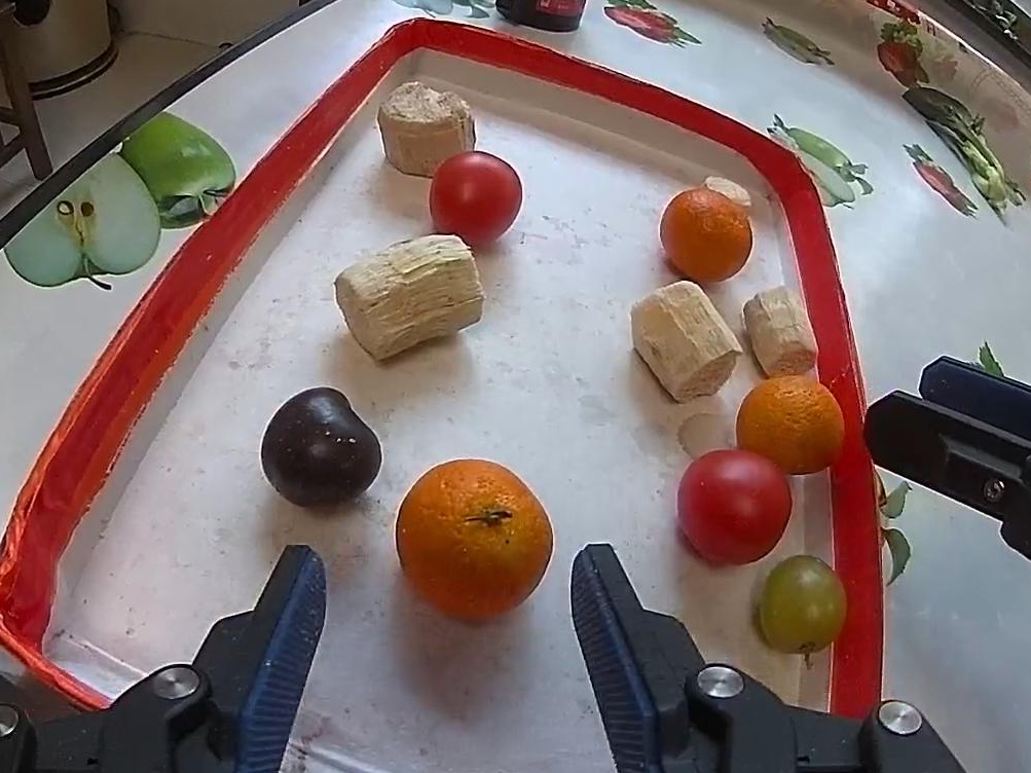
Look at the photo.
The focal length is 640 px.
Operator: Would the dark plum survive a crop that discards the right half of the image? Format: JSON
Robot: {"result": "yes"}
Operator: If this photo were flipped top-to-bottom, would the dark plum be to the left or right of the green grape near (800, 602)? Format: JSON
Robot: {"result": "left"}
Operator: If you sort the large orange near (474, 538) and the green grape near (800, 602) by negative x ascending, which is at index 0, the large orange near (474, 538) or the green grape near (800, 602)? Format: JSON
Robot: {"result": "the green grape"}
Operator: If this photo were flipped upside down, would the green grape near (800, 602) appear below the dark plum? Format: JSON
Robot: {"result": "no"}
